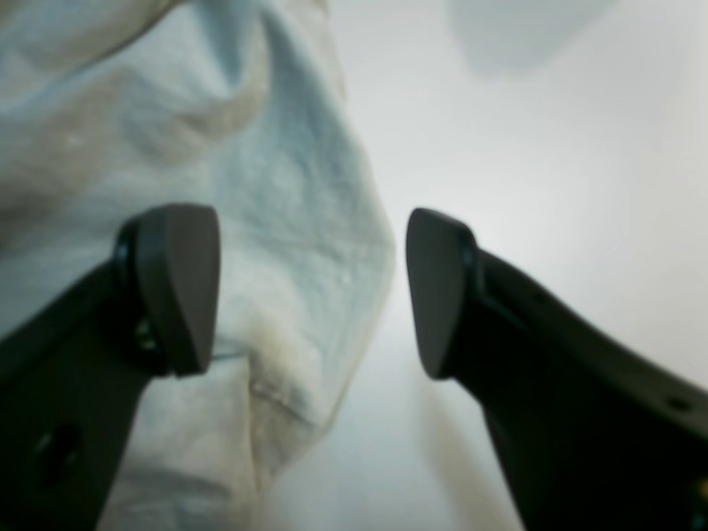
(1) Estimate depth: the spot at pixel (169,131).
Solution: Around 151 mm.
(2) Which is the far one, the spot at pixel (317,267) or the spot at pixel (690,41)?
Solution: The spot at pixel (690,41).
(3) The spot at pixel (8,187) vs the spot at pixel (356,103), which is nearer the lens?
Solution: The spot at pixel (8,187).
(4) Say whether the spot at pixel (239,60) is located less than 80 mm from the camera that shot this. Return a boolean.
Solution: False
(5) i need the depth for the spot at pixel (57,242)
Solution: Around 139 mm.
(6) How far does the spot at pixel (356,103) sit from the spot at pixel (690,41)?
Solution: Around 238 mm.
